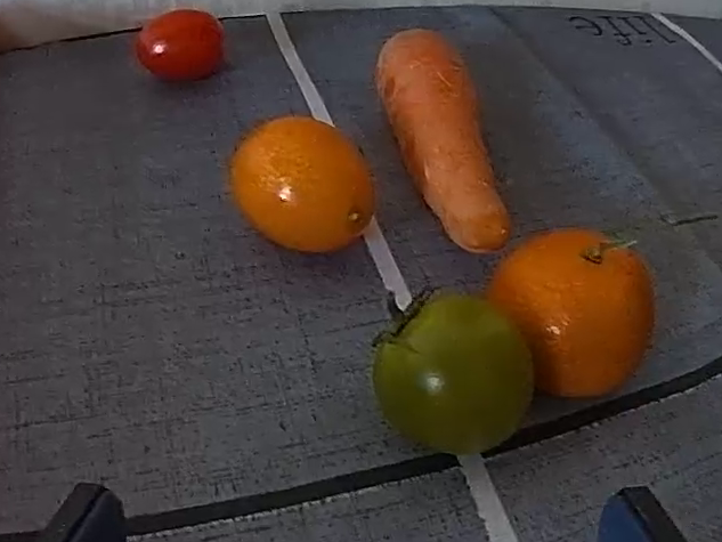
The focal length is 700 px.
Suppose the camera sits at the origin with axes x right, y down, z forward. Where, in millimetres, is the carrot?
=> (22, -45, 192)
